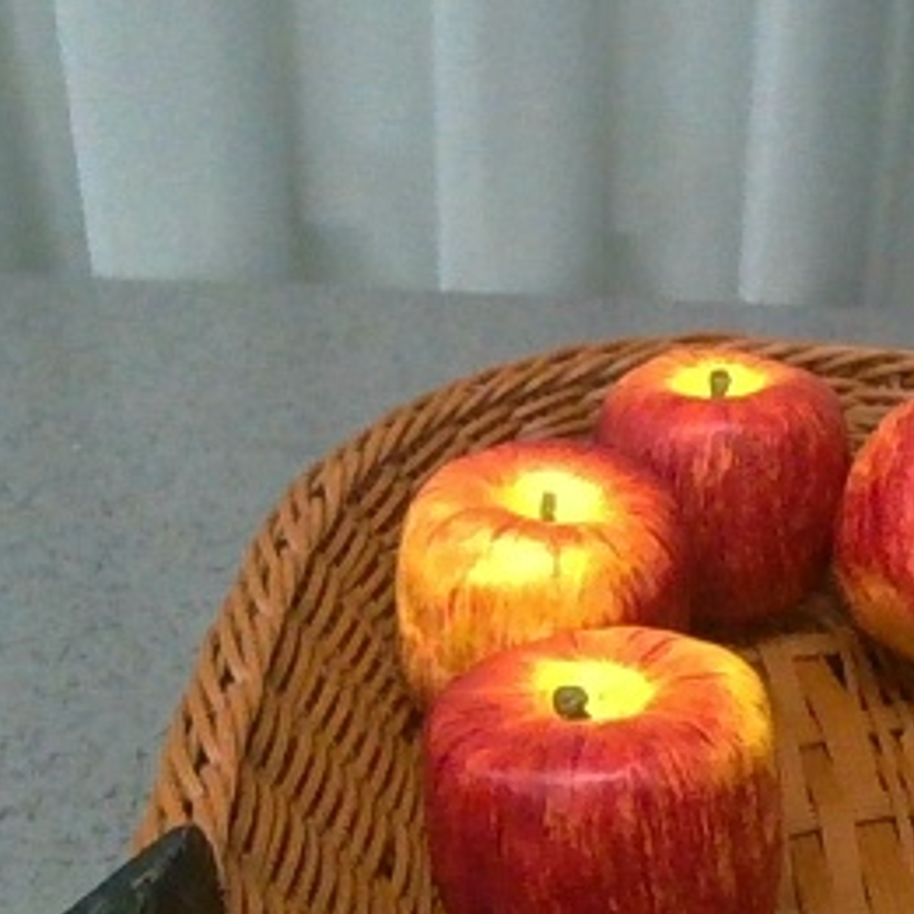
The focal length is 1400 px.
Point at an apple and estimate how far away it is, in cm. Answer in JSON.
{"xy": [600, 761], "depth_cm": 23.6}
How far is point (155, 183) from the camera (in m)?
0.638
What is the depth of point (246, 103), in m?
0.639
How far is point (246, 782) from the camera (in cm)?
25.3
